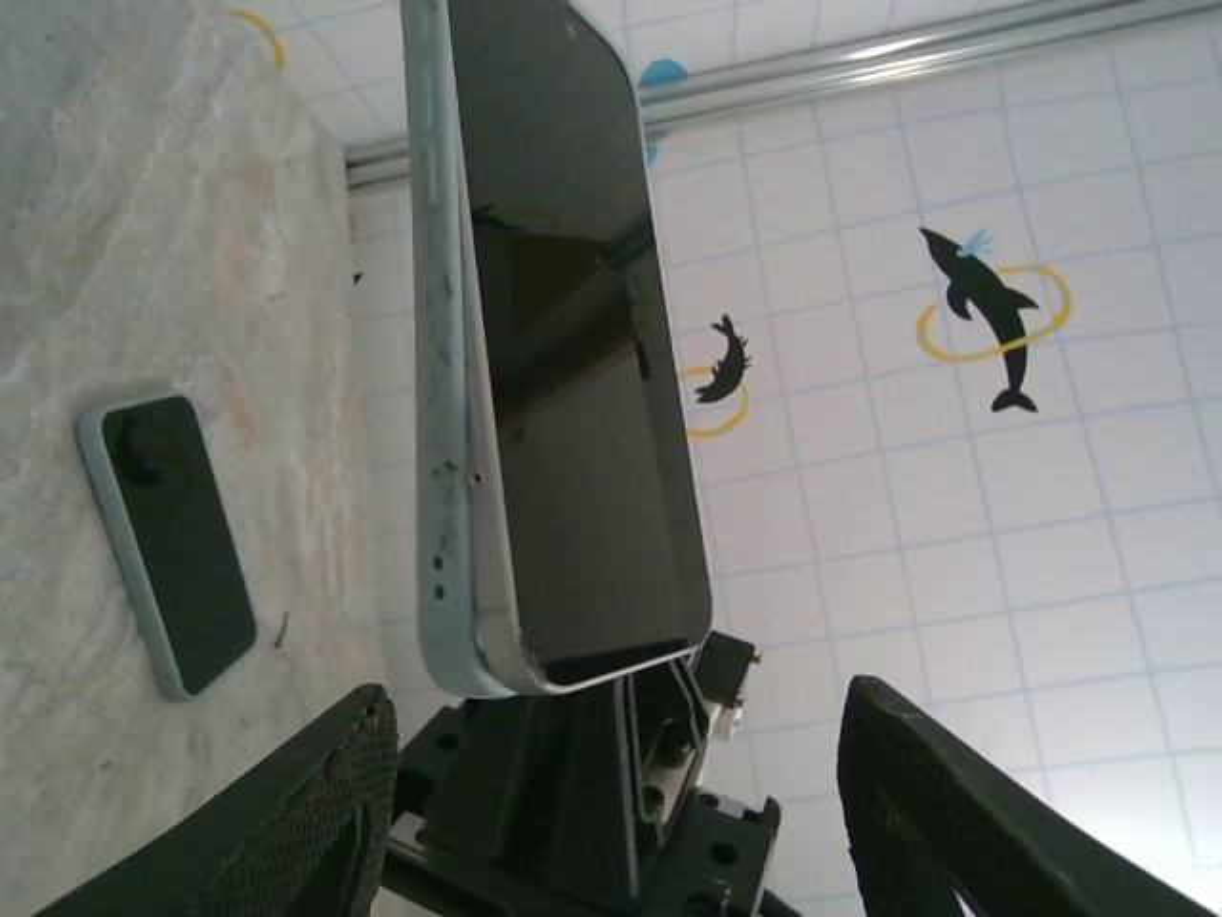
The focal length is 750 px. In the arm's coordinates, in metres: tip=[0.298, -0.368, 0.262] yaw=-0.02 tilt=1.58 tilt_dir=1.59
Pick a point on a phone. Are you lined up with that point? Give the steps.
Phone: at (142, 447)
Spot straight below the gripper: left of the picture
Error right in the picture ≈ 0.031 m
Error up in the picture ≈ 0.252 m
Picture right, in the arm's axes = (cos(yaw), sin(yaw)) = (cos(-0.02), sin(-0.02)) = (1.000, -0.020)
Picture up, in the arm's axes = (-sin(yaw), cos(yaw)) = (0.020, 1.000)
Move = error right · picture right + error up · picture up = 0.031 · (1.000, -0.020) + 0.252 · (0.020, 1.000) = (0.036, 0.251) m
Goal = tip + move = (0.298, -0.368) + (0.036, 0.251) = (0.334, -0.117) m
Distance to move = √(0.036² + 0.251²) = 0.254 m
Lined up (within 0.02 m)? 0.254 ≥ 0.02, so no
